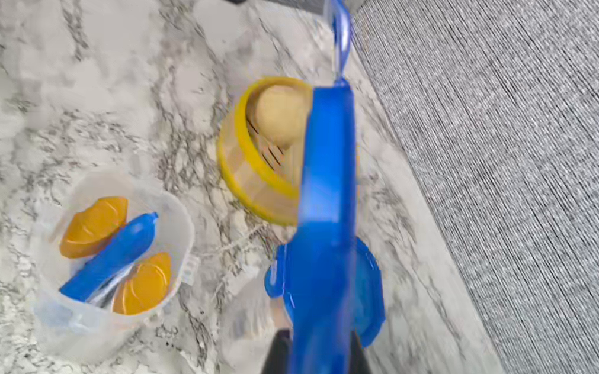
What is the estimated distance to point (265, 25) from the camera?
647 mm

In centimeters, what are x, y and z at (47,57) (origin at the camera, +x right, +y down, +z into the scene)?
(-26.5, -13.0, 42.0)

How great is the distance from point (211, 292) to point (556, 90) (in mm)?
506

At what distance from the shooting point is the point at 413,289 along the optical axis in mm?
541

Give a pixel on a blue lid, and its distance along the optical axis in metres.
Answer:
(326, 186), 0.086 metres

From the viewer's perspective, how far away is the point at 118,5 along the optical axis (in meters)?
0.50

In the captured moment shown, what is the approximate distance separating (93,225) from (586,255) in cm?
56.0

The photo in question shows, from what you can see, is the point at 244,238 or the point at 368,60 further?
the point at 368,60

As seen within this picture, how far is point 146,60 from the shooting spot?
487 millimetres

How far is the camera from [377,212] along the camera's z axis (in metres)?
0.57

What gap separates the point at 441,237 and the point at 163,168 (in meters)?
0.42

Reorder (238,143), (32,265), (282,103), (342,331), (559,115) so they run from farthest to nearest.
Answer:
(559,115)
(282,103)
(238,143)
(32,265)
(342,331)

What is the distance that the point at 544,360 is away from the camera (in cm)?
55.1

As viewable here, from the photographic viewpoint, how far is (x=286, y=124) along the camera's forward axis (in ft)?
1.53

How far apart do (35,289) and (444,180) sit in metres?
0.57

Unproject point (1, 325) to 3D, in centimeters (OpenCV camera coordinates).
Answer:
(-21.3, 9.0, 31.1)

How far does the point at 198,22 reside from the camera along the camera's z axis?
0.57m

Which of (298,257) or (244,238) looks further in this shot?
(244,238)
